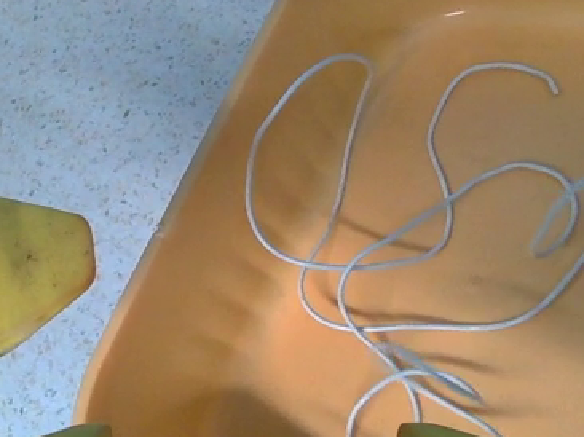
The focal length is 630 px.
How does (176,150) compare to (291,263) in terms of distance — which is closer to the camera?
(291,263)

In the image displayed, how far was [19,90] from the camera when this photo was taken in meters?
0.38

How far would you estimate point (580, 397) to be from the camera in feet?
0.62

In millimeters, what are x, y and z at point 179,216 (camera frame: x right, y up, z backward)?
(-36, 1, -196)

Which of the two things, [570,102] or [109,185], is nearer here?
[570,102]

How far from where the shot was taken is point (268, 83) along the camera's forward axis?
8.47 inches

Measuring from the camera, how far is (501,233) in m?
0.22

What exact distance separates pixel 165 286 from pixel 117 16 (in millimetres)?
226

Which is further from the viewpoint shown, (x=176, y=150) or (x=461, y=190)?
(x=176, y=150)

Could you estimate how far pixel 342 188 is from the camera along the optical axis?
24.5cm

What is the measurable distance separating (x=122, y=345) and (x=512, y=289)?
0.13m

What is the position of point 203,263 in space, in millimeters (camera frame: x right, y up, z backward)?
(-30, -15, -209)

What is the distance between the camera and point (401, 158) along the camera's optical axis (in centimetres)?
24.3

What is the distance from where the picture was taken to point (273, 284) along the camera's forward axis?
0.23 meters

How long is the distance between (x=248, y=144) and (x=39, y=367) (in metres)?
0.15

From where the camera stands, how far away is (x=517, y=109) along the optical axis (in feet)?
0.76

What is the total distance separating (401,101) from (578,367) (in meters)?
0.12

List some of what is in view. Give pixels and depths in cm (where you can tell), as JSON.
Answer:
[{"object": "white cable", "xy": [433, 248]}, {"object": "orange tray", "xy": [209, 313], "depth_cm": 21.7}]
